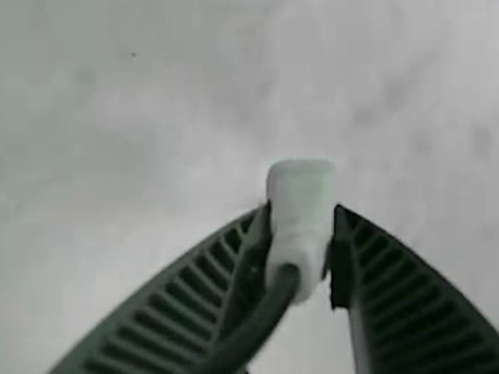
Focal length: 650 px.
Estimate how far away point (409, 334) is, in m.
0.096
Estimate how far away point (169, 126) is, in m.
0.159
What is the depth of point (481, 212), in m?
0.178
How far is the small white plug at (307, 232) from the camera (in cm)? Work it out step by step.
Physical size ≈ 1.2 cm
Endpoints: (271, 232), (331, 232)
Size in the image = 331 − 271 = 60 px
Distance = focal length × physical size ÷ size in the image = 650 × 1.2 ÷ 60 = 13.0 cm
